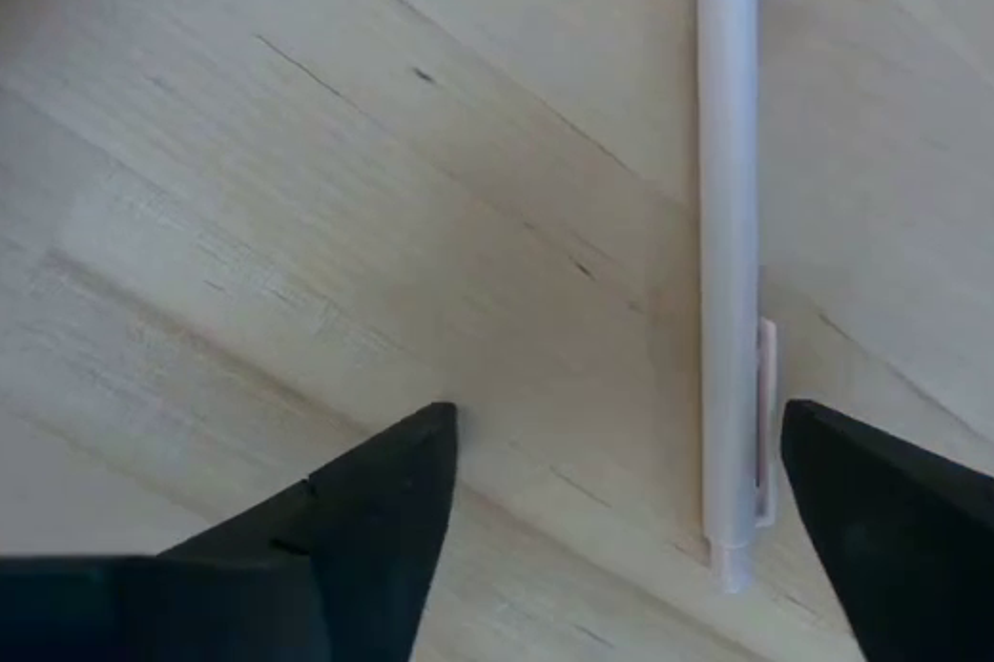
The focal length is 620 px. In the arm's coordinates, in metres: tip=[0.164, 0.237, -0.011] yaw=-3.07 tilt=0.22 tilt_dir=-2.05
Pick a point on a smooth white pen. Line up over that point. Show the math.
Smooth white pen: at (737, 384)
Where the gripper would land: (615, 432)
Error right in the image ~ 0.020 m
Error up in the image ~ 0.010 m
Image right, in the arm's axes = (cos(yaw), sin(yaw)) = (cos(-3.07), sin(-3.07)) = (-0.997, -0.072)
Image up, in the arm's axes = (-sin(yaw), cos(yaw)) = (0.072, -0.997)
Move = error right * image right + error up * image up = 0.020 * (-0.997, -0.072) + 0.010 * (0.072, -0.997) = (-0.019, -0.011) m
Goal = tip + move = (0.164, 0.237) + (-0.019, -0.011) = (0.145, 0.226) m
Distance to move = sqrt((-0.019)**2 + (-0.011)**2) = 0.022 m
Lined up already (within 0.02 m)? 0.022 >= 0.02, so no
